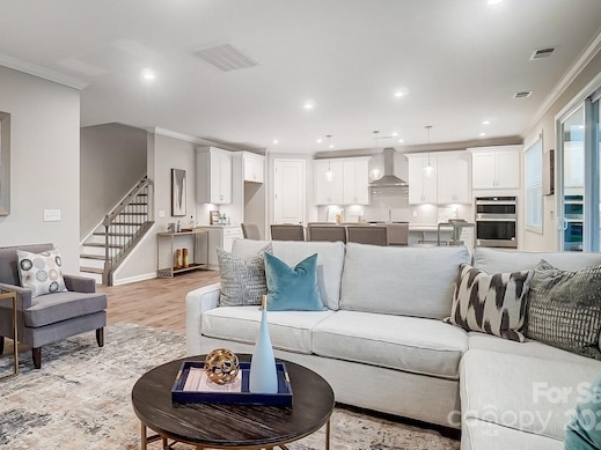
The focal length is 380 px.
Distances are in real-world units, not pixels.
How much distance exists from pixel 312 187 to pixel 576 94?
589cm

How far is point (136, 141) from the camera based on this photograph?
25.8ft

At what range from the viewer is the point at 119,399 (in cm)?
234

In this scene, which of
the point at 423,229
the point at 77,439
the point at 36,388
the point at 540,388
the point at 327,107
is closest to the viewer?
the point at 540,388

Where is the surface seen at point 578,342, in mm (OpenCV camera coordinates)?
(1336, 570, 1918)

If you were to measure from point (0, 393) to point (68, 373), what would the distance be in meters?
0.41

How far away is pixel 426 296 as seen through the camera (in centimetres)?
259

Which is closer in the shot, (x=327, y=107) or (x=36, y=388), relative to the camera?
(x=36, y=388)

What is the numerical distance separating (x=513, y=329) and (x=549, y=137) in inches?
167

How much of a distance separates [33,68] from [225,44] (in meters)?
2.12

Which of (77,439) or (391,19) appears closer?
(77,439)

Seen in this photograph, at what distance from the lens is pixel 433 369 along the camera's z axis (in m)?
2.03

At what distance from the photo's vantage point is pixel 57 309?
2.80 m

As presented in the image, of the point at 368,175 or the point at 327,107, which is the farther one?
the point at 368,175

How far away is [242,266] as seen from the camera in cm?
284

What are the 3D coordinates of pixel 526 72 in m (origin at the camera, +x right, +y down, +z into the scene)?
(2.42, -1.65, 4.26)

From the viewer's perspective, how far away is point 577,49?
368 centimetres

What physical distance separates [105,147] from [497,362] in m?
7.74

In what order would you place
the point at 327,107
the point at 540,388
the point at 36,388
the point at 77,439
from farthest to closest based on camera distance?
the point at 327,107 → the point at 36,388 → the point at 77,439 → the point at 540,388

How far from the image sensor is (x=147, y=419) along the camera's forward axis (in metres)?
1.31

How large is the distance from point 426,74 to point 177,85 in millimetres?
2818

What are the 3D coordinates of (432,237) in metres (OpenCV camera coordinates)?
(2.82, 0.27, 8.40)

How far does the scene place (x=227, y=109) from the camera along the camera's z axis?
5.51 metres
